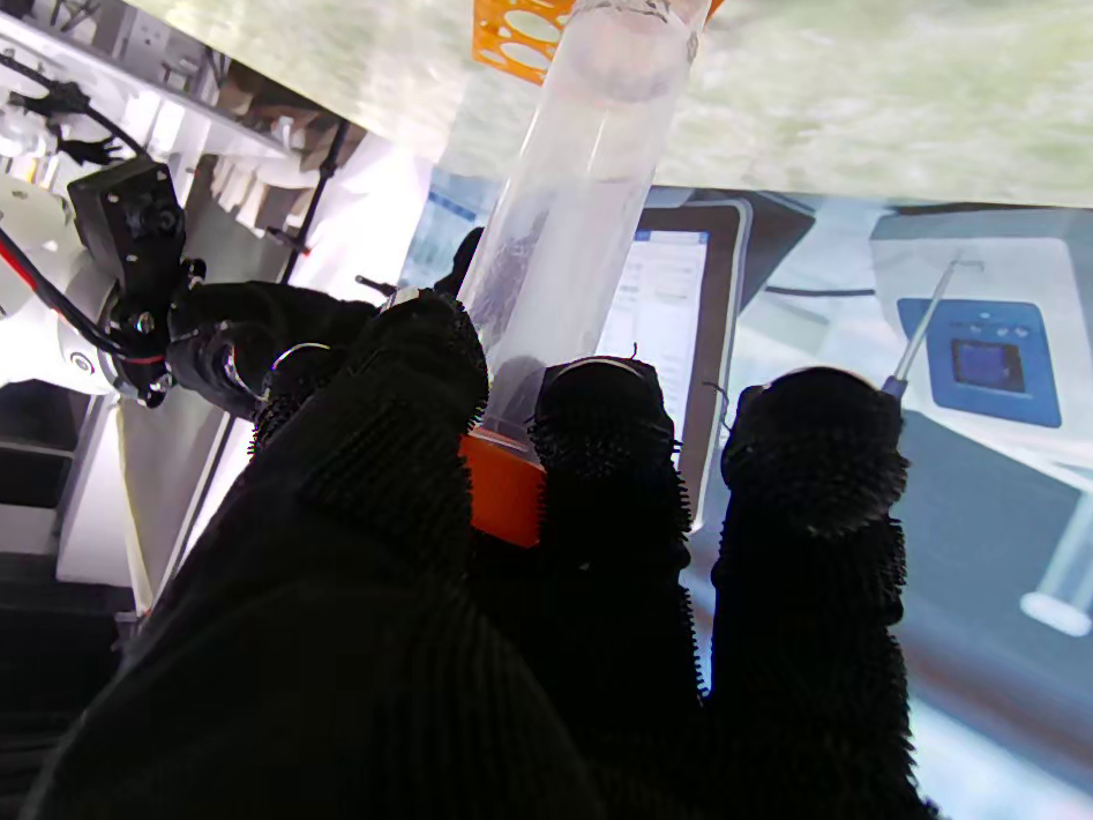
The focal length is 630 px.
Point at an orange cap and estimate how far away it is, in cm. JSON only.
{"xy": [501, 494], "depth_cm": 12.5}
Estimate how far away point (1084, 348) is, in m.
0.478
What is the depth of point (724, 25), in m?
0.347
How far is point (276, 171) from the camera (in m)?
1.532
